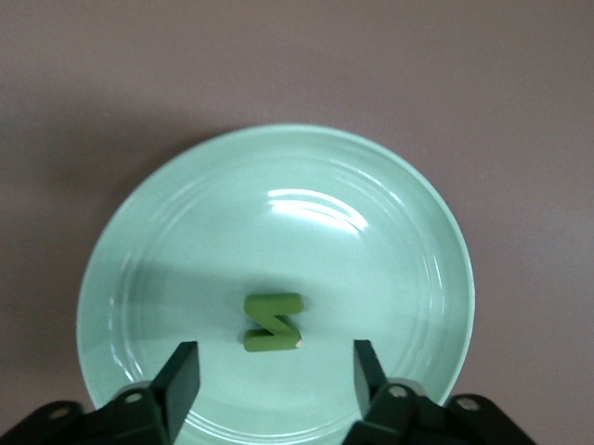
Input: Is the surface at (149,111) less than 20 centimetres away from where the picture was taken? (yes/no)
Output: Yes.
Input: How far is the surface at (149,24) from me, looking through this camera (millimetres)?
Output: 165
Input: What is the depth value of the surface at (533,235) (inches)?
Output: 8.7
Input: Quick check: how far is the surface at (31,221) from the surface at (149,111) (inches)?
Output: 3.0
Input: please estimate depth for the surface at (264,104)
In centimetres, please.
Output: 18.0
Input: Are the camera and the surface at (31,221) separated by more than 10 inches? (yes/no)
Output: No.
